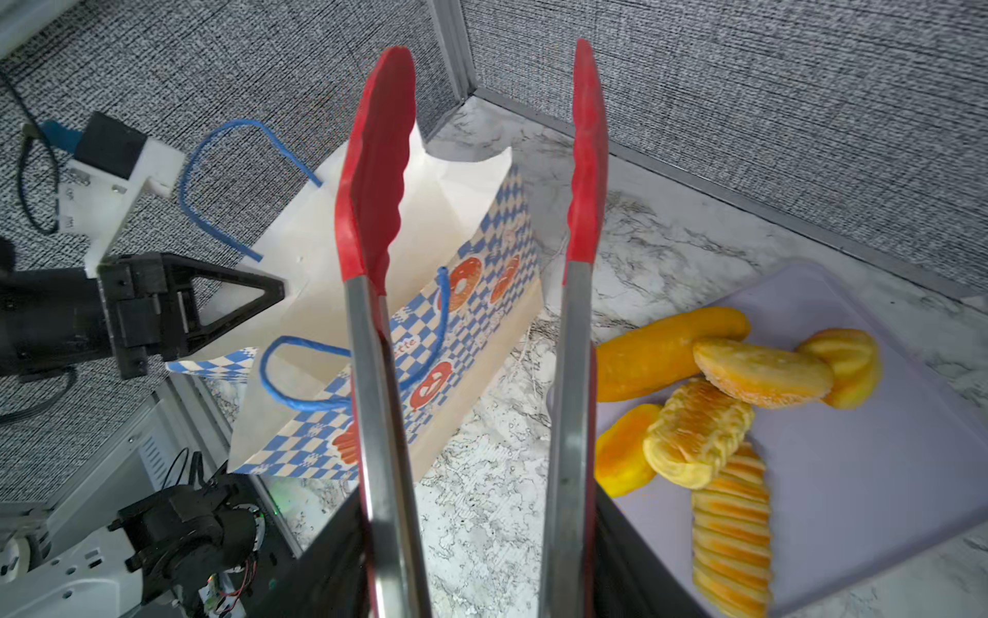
what's the side-to-side gap from the fingers to the bag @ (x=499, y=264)
Reply in plain English.
Answer:
About 2.0 cm right, I think.
Distance of the bag from the lens? Reply in plain English.
Answer:
29.8 cm or so.
